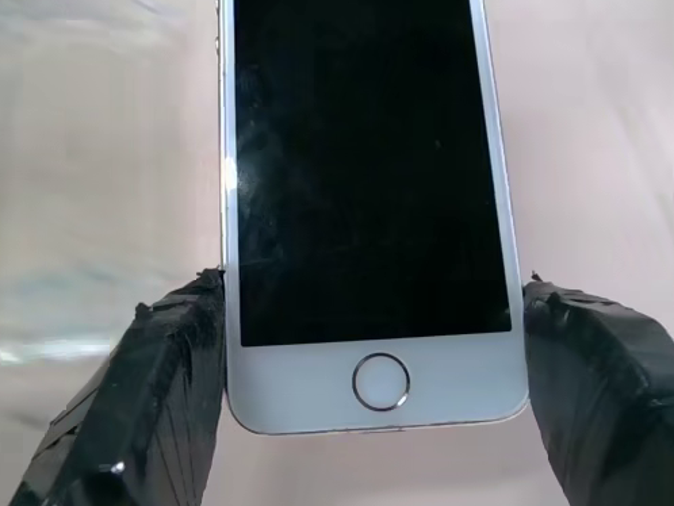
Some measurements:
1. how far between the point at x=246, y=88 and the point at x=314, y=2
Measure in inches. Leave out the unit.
1.0
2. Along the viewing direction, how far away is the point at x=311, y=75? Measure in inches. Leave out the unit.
4.3
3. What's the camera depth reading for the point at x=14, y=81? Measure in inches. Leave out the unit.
7.0
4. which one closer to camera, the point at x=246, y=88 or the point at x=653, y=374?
point at x=653, y=374
